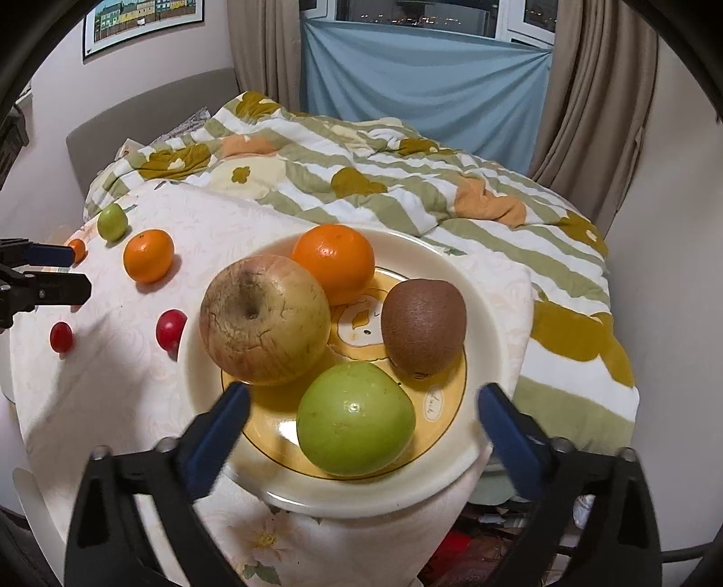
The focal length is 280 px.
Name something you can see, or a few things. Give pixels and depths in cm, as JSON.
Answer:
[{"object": "cream plate", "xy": [481, 331], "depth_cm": 16.8}, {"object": "kiwi", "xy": [425, 328], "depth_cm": 14.9}, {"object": "green fruit", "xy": [355, 418], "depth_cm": 10.5}, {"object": "wrinkled apple", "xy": [265, 319], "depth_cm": 12.2}, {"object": "blue sheet", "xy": [425, 77], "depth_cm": 97.5}]

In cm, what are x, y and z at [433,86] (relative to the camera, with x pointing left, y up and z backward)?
(-34.4, 108.5, -99.7)

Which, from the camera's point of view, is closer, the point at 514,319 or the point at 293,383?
the point at 293,383

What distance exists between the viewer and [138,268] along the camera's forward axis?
0.630 ft

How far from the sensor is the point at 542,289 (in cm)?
48.3

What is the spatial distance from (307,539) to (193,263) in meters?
0.253

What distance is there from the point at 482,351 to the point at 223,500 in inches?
7.20

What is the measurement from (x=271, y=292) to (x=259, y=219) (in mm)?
196

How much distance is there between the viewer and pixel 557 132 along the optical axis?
75.8 cm

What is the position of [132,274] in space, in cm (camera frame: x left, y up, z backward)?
(21.7, 3.2, -19.4)

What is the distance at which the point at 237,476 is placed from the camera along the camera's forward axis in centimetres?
10.1

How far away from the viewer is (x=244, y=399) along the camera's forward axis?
0.317ft

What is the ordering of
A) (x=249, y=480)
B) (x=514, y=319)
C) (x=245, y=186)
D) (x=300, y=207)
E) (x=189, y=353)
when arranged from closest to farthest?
(x=249, y=480), (x=189, y=353), (x=514, y=319), (x=300, y=207), (x=245, y=186)

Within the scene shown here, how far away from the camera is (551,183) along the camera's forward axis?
3.000 feet

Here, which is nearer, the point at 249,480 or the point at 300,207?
the point at 249,480

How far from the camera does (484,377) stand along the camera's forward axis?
0.492 feet

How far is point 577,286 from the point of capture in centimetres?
49.0

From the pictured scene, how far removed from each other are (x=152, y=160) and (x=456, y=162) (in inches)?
46.37
